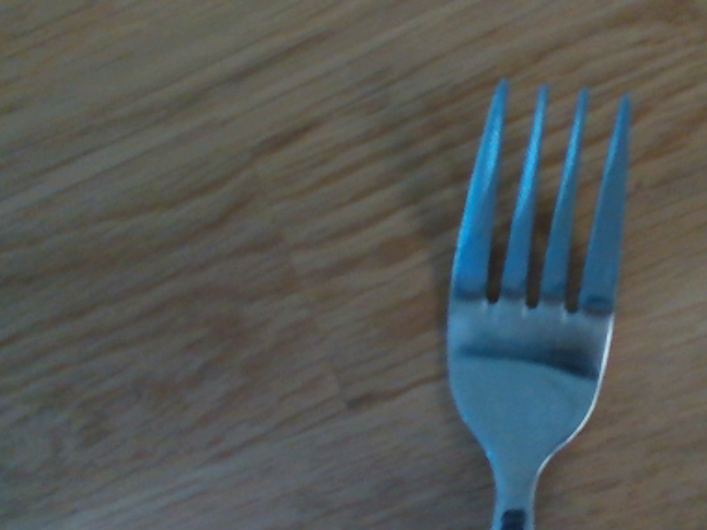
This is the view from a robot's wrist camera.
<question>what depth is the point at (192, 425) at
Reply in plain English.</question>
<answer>That's 19.6 cm.</answer>
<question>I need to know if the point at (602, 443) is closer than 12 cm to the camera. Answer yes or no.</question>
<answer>no</answer>
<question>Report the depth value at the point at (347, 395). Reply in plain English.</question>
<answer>It's about 19.5 cm away.</answer>
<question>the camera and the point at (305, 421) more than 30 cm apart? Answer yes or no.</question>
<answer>no</answer>
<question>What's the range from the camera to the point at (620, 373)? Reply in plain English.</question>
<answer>Maybe 19.2 cm.</answer>
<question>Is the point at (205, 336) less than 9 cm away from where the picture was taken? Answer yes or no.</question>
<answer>no</answer>
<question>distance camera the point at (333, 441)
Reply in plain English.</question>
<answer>I'd estimate 19.5 cm.</answer>
